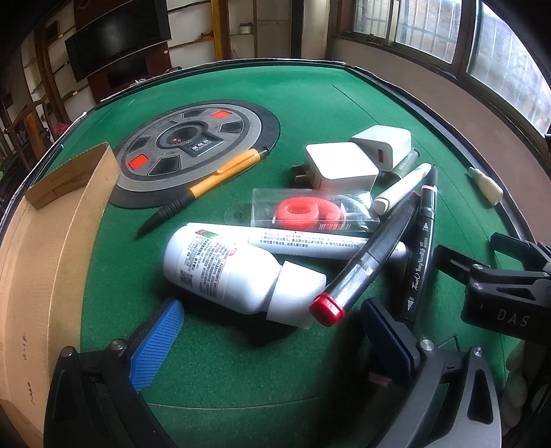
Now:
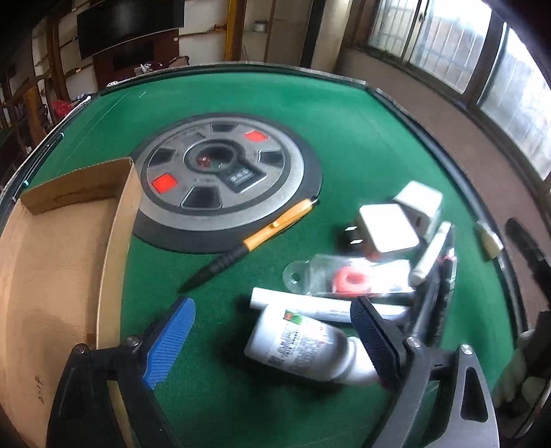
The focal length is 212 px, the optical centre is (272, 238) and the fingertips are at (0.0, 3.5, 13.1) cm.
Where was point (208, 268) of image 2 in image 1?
[157, 214]
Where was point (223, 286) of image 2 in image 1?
[170, 228]
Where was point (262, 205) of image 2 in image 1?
[215, 162]
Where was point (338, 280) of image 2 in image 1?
[279, 210]
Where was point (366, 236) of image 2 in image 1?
[314, 170]
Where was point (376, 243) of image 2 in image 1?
[322, 173]
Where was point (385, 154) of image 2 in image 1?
[355, 114]
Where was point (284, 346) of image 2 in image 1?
[190, 257]
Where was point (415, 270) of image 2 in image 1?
[378, 197]
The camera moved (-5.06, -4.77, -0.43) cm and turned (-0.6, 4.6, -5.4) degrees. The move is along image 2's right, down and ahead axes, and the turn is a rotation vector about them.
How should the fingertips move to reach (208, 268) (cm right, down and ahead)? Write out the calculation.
Same point in image 1: (157, 214)
Lens distortion: too large to triangulate
Estimated depth ~ 13.6 cm
Right of the camera ~ -4.2 cm
Down from the camera ~ 2.1 cm
From the fingertips = (right, down, depth) - fingertips = (-4.2, 2.1, 13.6) - (0.0, 3.5, 13.1) = (-4.2, -1.4, 0.5) cm
Is that point where the fingertips would close? maybe
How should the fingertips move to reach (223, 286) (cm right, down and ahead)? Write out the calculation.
Same point in image 1: (170, 228)
Lens distortion: too large to triangulate
Estimated depth ~ 14.0 cm
Right of the camera = (x - centre x) * depth / focal length = (223 - 272) * 14.0 / 212 = -3.2 cm
Down from the camera = (y - centre y) * depth / focal length = (286 - 238) * 14.0 / 212 = 3.2 cm
From the fingertips = (right, down, depth) - fingertips = (-3.2, 3.2, 14.0) - (0.0, 3.5, 13.1) = (-3.2, -0.3, 0.9) cm
Is that point where the fingertips would close? maybe
